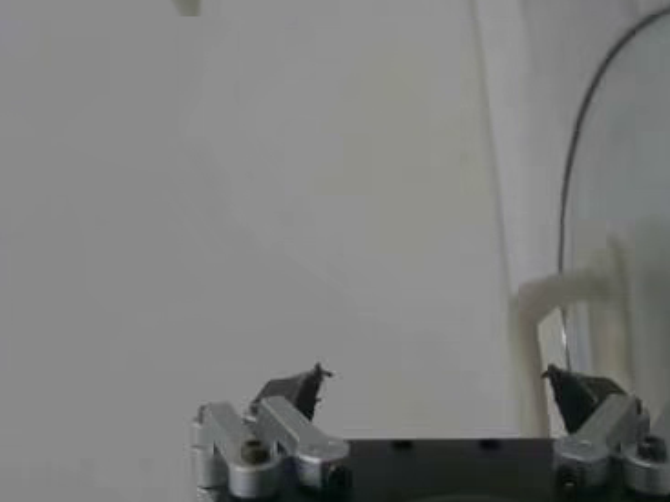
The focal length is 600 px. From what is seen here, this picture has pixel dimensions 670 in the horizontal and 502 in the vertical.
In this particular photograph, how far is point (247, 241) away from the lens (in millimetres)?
543

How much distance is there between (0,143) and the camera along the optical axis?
21.80 inches

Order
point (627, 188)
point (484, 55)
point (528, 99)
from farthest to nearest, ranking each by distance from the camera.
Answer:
point (484, 55), point (528, 99), point (627, 188)

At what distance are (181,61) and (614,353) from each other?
440 mm

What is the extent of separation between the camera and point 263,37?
556 millimetres

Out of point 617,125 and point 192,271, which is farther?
point 192,271

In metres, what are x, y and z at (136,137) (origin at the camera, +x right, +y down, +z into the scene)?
(-0.174, -0.100, 0.551)

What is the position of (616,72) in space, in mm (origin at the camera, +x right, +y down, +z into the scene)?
(136, -87, 275)

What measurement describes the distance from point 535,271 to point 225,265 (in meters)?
0.266

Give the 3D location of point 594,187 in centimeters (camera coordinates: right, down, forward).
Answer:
(14.4, -3.5, 31.8)

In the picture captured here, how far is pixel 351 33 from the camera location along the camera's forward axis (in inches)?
21.75

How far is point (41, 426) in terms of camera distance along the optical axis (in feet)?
1.755

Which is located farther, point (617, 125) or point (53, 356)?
point (53, 356)

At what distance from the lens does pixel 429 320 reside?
53.4 centimetres

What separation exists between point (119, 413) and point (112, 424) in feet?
0.035

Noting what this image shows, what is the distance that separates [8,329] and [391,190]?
1.141ft

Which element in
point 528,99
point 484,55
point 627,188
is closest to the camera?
point 627,188

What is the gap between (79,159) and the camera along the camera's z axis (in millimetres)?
551

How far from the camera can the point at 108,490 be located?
530mm

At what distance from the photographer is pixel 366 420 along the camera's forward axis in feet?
1.737

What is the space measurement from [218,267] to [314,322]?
97 mm

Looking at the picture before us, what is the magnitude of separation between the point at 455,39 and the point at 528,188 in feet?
0.624
